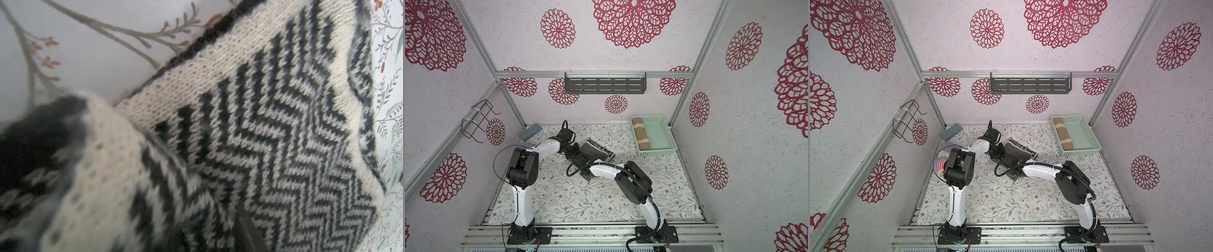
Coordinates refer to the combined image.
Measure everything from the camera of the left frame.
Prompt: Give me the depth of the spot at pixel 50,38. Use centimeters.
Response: 7.0 cm

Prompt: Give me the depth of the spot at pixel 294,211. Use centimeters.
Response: 13.8 cm

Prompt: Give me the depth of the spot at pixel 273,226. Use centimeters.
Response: 13.1 cm

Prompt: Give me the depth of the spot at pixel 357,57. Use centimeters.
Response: 12.3 cm

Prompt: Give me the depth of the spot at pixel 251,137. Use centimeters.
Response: 10.5 cm

